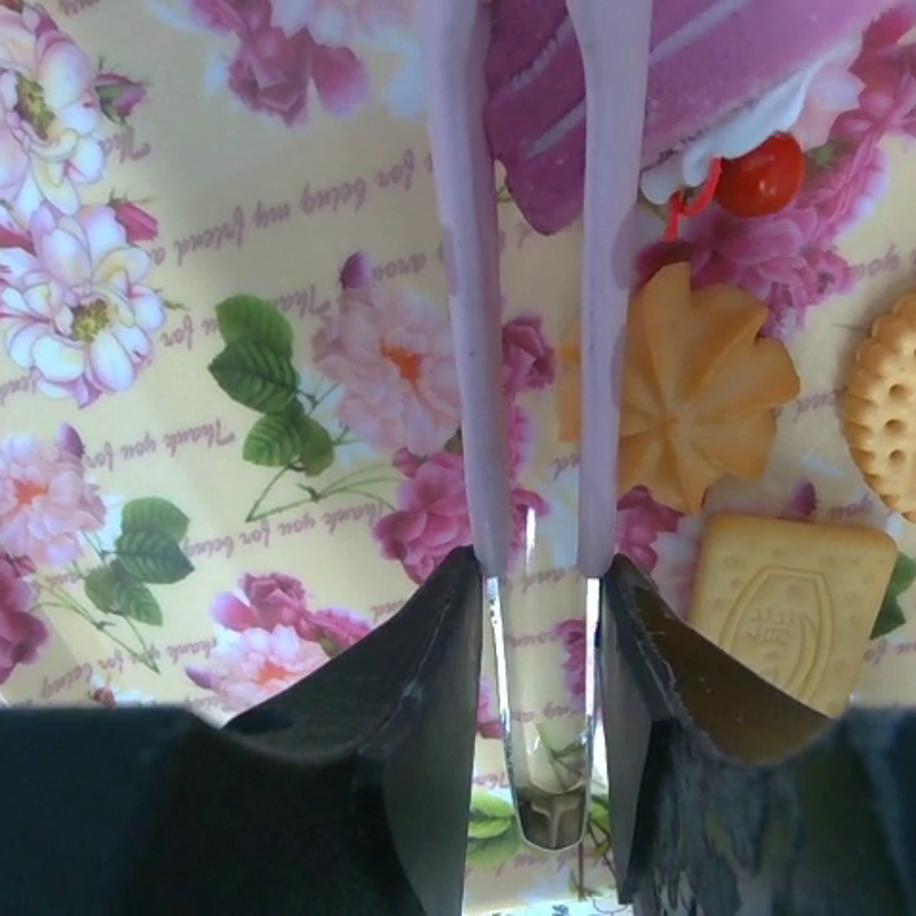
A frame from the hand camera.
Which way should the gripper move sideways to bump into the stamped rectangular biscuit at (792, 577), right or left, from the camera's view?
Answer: Right
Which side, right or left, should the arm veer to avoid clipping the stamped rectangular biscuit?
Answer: Left
